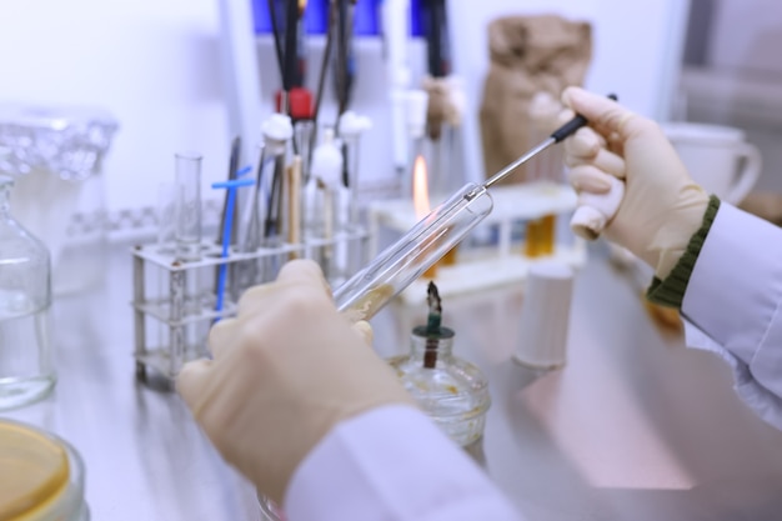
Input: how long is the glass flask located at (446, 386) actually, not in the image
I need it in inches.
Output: It's 3.5 in long.
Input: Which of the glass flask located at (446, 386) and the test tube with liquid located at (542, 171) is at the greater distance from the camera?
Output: The more distant is the test tube with liquid.
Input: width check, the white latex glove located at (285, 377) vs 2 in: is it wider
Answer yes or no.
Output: Yes
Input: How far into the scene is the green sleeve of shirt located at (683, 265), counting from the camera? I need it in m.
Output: It's roughly 0.795 m from the lens.
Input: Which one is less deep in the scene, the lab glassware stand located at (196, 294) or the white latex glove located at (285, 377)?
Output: I'd say the white latex glove.
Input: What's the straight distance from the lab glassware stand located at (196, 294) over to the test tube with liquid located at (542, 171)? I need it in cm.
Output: Close to 45.0 cm.
